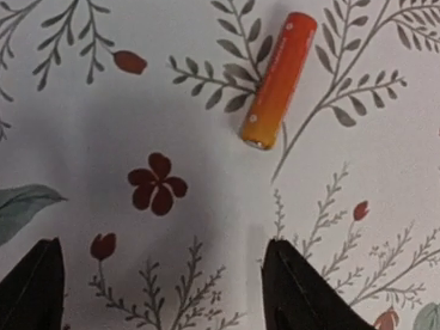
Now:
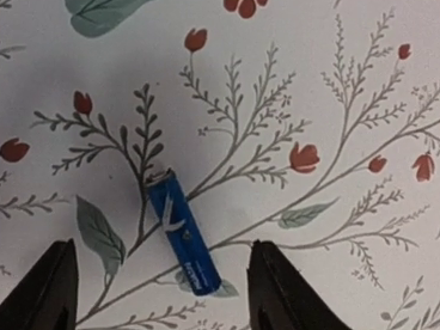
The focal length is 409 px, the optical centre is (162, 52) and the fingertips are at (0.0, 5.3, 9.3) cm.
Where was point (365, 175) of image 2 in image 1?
out of view
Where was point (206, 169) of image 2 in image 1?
out of view
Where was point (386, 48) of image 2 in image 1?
[338, 213]
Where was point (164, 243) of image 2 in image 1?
out of view
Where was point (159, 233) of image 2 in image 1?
out of view
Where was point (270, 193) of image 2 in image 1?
out of view
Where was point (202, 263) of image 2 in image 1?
out of view
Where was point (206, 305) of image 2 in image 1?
out of view
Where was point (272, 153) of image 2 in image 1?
out of view
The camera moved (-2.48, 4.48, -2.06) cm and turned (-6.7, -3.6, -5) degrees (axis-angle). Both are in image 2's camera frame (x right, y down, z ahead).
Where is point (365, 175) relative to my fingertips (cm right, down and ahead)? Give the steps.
Same point in image 1: out of view, so can't triangulate
Depth by eye ≈ 13.2 cm
Right of the camera ≈ 7.4 cm
Down from the camera ≈ 4.5 cm
Offset = (right, down, depth) − fingertips = (7.4, 4.5, 13.2) − (0.0, 5.3, 9.3) = (7.4, -0.8, 3.9) cm
If I closed now, would that point be between the fingertips? no
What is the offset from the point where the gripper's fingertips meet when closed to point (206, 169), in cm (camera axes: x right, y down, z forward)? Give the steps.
Same point in image 1: out of view, so can't triangulate
Depth by eye ≈ 12.8 cm
Right of the camera = (x − centre x) × depth ÷ focal length = (206 − 162) × 12.8 ÷ 409 = 1.4 cm
Down from the camera = (y − centre y) × depth ÷ focal length = (169 − 52) × 12.8 ÷ 409 = 3.7 cm
Offset = (right, down, depth) − fingertips = (1.4, 3.7, 12.8) − (0.0, 5.3, 9.3) = (1.4, -1.6, 3.5) cm
If I closed now, would that point be between the fingertips? no
